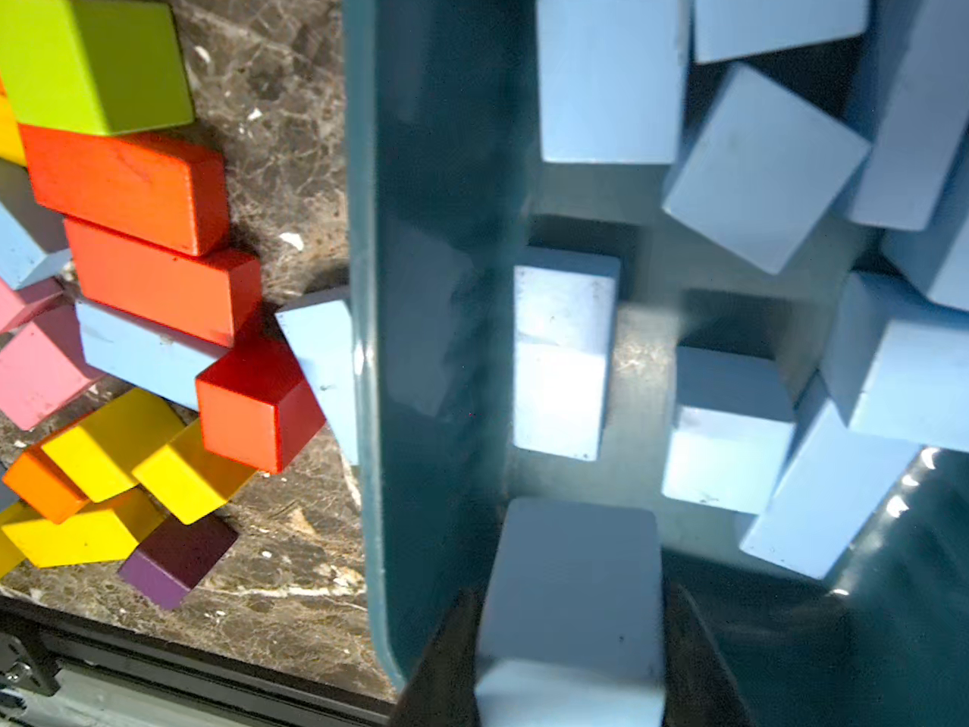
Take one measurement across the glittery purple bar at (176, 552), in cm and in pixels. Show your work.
Actual span ≈ 2.9 cm
Edges: (153, 532), (203, 576)
Span in the image = √((203 - 153)² + (576 - 532)²) = 67 px
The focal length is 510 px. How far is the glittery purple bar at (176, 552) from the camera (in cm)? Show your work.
Depth = focal length · actual span / span in the image = 510 · 2.9 / 67 = 22.1 cm
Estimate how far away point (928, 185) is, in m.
0.10
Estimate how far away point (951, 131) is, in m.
0.10
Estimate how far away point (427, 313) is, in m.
0.12
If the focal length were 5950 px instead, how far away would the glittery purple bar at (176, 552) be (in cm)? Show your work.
Depth = focal length · actual span / span in the image = 5950 · 2.9 / 67 = 257.5 cm
